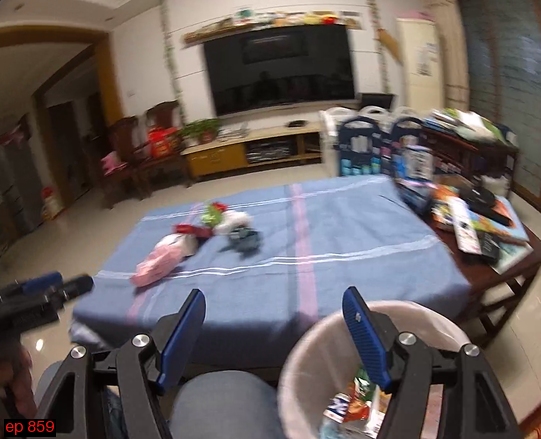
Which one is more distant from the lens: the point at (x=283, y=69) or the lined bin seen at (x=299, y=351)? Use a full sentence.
For the point at (x=283, y=69) versus the lined bin seen at (x=299, y=351), the deeper object is the point at (x=283, y=69).
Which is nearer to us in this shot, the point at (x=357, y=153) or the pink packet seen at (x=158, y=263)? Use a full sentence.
In this photo, of the point at (x=357, y=153) and the pink packet seen at (x=158, y=263), the one closer to the camera is the pink packet seen at (x=158, y=263).
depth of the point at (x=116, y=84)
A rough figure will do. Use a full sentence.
The point at (x=116, y=84) has a depth from the camera of 2.4 meters.
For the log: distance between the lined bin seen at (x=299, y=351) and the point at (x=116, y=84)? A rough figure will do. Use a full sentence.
The Euclidean distance from the lined bin seen at (x=299, y=351) to the point at (x=116, y=84) measures 3.6 meters.
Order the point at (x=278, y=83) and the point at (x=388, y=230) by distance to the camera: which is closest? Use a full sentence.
Weighing the point at (x=278, y=83) against the point at (x=388, y=230) for camera distance, the nearer is the point at (x=388, y=230).
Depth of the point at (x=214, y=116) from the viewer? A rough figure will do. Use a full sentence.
The camera is separated from the point at (x=214, y=116) by 2.6 meters.
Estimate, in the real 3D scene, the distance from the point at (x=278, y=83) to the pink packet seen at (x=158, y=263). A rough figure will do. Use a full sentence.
A straight line from the point at (x=278, y=83) to the pink packet seen at (x=158, y=263) would be 2.6 meters long.
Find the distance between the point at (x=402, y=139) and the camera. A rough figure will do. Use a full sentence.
The camera is separated from the point at (x=402, y=139) by 1.4 meters.
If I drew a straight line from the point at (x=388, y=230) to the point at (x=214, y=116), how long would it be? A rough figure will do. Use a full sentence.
Between the point at (x=388, y=230) and the point at (x=214, y=116), the distance is 2.6 meters.
